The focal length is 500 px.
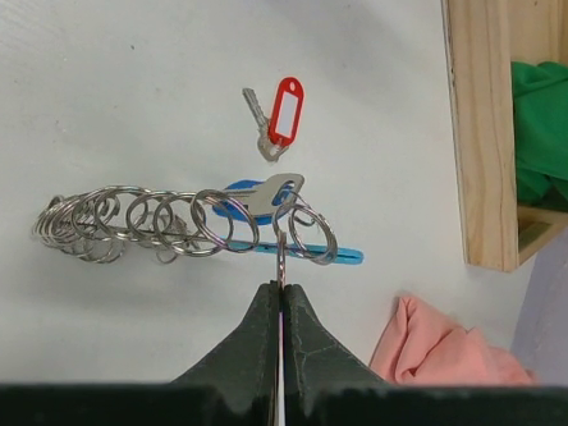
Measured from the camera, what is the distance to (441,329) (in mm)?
456

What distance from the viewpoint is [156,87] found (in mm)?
290

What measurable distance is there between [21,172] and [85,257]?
0.055 m

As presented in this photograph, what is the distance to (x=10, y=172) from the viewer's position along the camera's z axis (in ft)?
0.811

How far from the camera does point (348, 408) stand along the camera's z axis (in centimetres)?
3.3

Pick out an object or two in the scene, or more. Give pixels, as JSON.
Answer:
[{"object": "keyring", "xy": [175, 223]}, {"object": "silver key", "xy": [266, 193]}]

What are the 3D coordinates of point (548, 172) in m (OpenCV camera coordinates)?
(0.235, -0.036, 0.442)

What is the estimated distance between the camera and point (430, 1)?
0.436 m

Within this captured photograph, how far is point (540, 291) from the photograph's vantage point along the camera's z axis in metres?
0.637

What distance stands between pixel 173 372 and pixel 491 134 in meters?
0.342

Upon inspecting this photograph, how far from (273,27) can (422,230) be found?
0.784ft

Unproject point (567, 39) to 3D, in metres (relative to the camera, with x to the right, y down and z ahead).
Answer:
(0.327, -0.201, 0.579)

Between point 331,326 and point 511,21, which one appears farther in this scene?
point 511,21

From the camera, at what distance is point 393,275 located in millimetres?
451

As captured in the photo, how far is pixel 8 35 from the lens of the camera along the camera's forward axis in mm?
240

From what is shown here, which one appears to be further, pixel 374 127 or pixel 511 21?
pixel 511 21

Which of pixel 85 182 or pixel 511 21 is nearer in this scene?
pixel 85 182

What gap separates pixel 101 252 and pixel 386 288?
0.858ft
